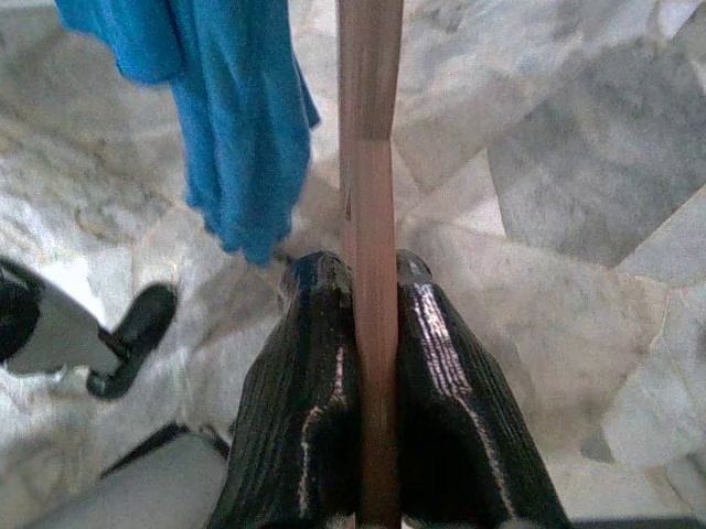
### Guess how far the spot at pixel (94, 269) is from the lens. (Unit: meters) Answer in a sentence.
The spot at pixel (94, 269) is at a depth of 0.737 meters.

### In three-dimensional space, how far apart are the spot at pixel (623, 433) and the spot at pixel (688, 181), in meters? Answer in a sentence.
The real-world distance between the spot at pixel (623, 433) and the spot at pixel (688, 181) is approximately 0.477 meters.

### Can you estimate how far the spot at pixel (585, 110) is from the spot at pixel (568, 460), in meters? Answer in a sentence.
Taking depth into account, the spot at pixel (568, 460) and the spot at pixel (585, 110) are 0.627 meters apart.

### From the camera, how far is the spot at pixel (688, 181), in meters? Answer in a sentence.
The range from the camera to the spot at pixel (688, 181) is 0.825 meters.

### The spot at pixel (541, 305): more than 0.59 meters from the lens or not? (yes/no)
yes

